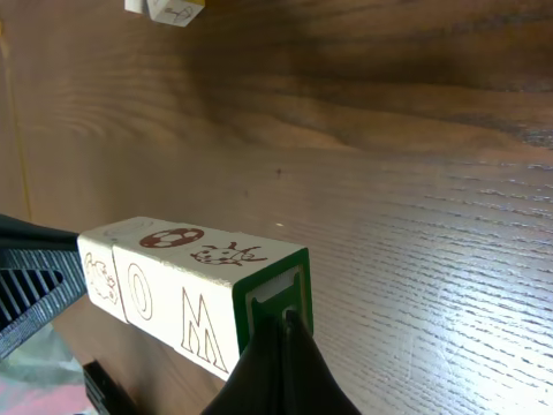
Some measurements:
What is the distance between the camera and the surface at (189, 217) in m?
Answer:
0.330 m
What is the distance between the camera and the surface at (453, 273) in m?
Answer:
0.171 m
Need the closer of the surface at (235, 69) and the surface at (363, 250) to the camera.
Answer:
the surface at (363, 250)
What's the distance from my viewpoint to the surface at (112, 135) in m?
Answer:
0.426 m
If you measured straight from the surface at (116, 57) to the surface at (453, 273) with a ruler, what would you get in m?
Answer:
0.378 m
Of the surface at (116, 57) and the surface at (239, 117), which one is farther from the camera?
Answer:
the surface at (116, 57)
